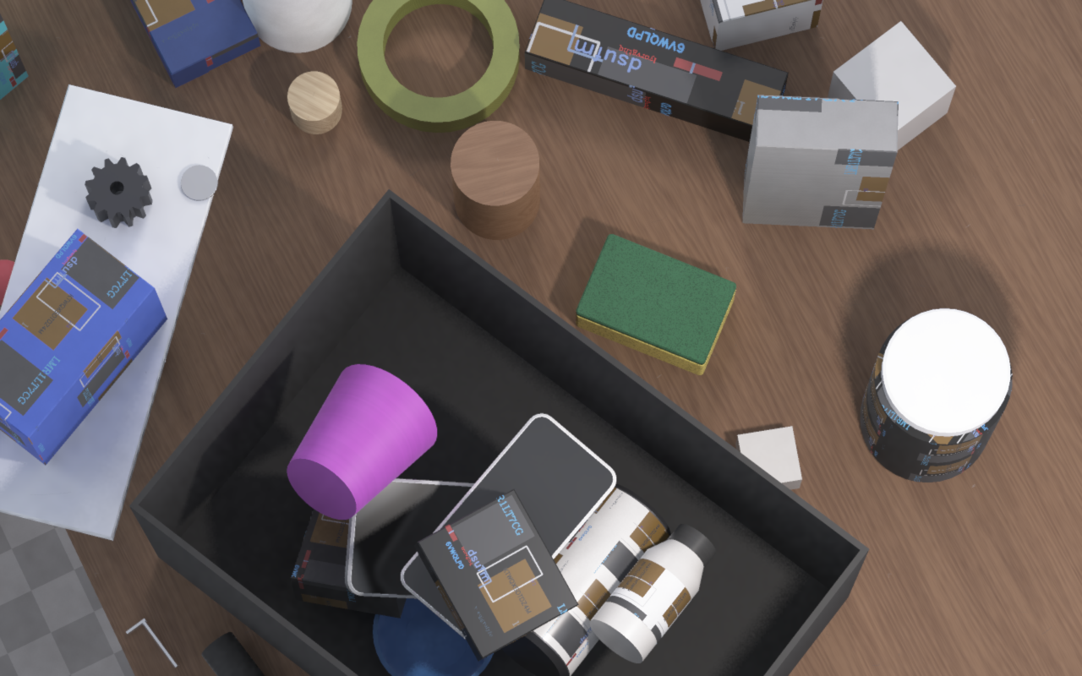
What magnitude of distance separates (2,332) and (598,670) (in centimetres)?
45.6

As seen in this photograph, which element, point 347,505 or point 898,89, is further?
point 898,89

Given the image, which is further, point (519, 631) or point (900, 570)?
point (900, 570)

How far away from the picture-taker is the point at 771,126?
2316 millimetres

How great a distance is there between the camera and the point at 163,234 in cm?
237.1

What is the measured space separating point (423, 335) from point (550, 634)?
0.258 m

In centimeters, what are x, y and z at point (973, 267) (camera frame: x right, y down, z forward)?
(29.4, -4.8, 247.8)

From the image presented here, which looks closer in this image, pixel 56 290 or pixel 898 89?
pixel 56 290

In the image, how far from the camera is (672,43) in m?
2.478

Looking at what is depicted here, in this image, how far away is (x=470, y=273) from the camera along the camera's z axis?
234.4 cm

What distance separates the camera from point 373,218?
231.2 centimetres

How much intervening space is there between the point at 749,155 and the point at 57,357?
1.583 feet

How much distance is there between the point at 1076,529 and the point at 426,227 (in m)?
0.488

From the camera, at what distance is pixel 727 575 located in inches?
95.39

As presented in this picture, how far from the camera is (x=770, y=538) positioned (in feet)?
7.908

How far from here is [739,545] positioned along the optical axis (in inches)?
95.59

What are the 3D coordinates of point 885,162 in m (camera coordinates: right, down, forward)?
(0.221, -0.112, 2.334)

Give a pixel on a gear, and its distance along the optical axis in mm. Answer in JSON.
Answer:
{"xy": [114, 183], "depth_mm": 2361}
